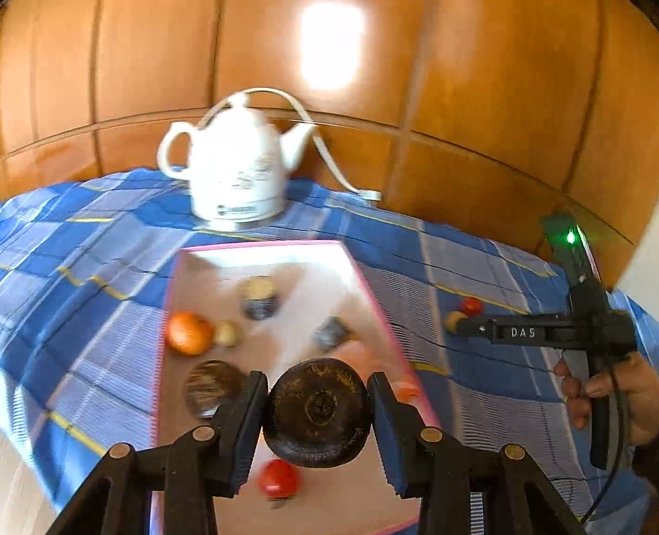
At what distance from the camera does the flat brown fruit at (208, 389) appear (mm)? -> approximately 172 mm
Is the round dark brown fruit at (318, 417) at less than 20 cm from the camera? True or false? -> true
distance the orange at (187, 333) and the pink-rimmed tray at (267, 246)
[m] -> approximately 0.153 m
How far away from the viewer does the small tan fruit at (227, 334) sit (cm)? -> approximately 22.3 cm
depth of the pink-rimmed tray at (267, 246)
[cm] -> approximately 32.9 cm
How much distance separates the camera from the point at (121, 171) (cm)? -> approximately 59.1 cm
